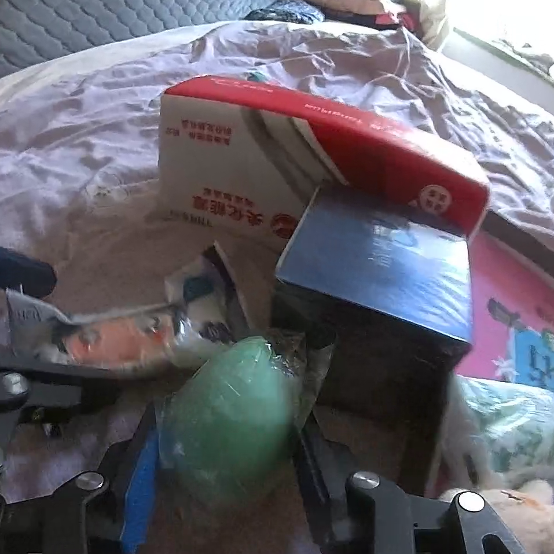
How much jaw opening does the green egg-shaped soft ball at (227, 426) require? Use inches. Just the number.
1.9

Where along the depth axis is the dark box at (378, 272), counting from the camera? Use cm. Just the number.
11.8

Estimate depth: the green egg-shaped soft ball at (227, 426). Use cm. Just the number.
9.9

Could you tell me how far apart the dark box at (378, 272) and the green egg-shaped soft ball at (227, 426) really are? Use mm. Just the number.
73

